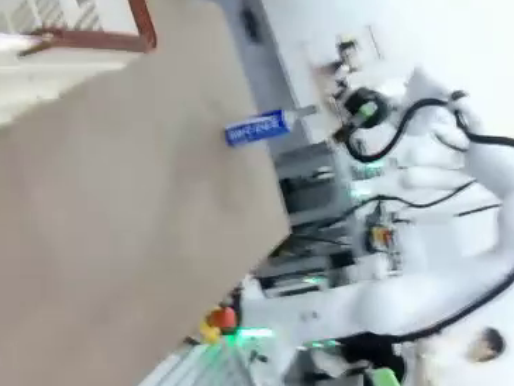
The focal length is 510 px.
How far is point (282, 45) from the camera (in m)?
4.40
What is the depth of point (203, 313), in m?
0.80
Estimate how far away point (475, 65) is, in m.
3.61
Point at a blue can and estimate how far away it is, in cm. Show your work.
Location: (271, 124)
Endpoints: (226, 137), (287, 119)
Size in the image = √((287 − 226)² + (137 − 119)²) = 64 px
Real size ≈ 12.9 cm
Distance from the camera = focal length × real size ÷ size in the image = 510 × 12.9 ÷ 64 = 102.8 cm
